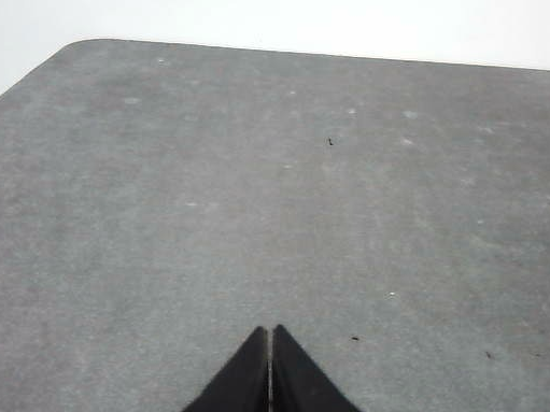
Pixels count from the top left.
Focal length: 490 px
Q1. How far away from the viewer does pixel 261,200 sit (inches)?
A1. About 15.0 in.

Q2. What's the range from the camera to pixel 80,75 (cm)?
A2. About 57.9 cm.

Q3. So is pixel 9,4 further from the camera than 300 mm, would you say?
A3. Yes.

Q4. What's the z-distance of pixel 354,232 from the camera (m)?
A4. About 0.352 m.

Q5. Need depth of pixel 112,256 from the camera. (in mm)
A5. About 314 mm.

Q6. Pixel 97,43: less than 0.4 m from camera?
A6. No.

